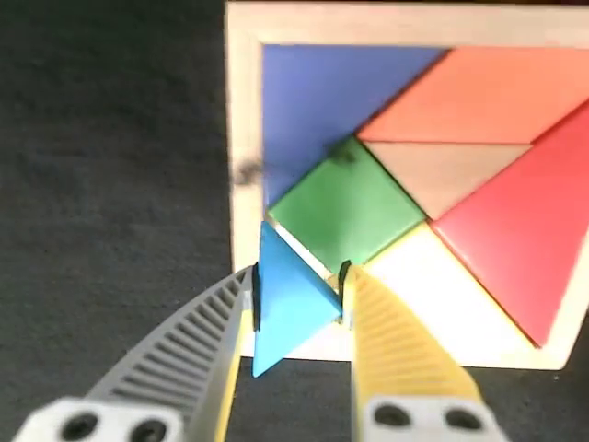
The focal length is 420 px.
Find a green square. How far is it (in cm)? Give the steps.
Location: (345, 211)
Opposite edges: (308, 250), (390, 174)
Span in the image = sqrt((390 - 308)**2 + (250 - 174)**2) = 112 px
Actual span ~ 3.5 cm
Depth = focal length * actual span / span in the image = 420 * 3.5 / 112 = 13.1 cm
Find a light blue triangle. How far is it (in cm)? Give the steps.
Location: (286, 308)
Opposite edges: (253, 299), (338, 299)
Span in the image = 338 - 253 = 85 px
Actual span ~ 2.4 cm
Depth = focal length * actual span / span in the image = 420 * 2.4 / 85 = 11.9 cm
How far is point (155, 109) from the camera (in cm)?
12.5
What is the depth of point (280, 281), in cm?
11.5
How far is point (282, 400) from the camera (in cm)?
17.4
